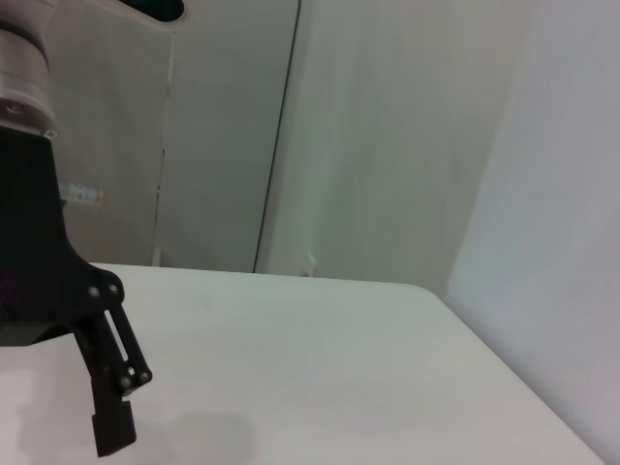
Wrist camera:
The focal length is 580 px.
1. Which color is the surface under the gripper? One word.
White
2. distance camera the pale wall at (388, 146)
About 1171 millimetres
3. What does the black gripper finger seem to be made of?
Black plastic or metal
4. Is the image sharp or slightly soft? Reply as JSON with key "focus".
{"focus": "slightly soft"}
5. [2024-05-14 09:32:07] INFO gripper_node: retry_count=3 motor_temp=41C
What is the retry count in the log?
3
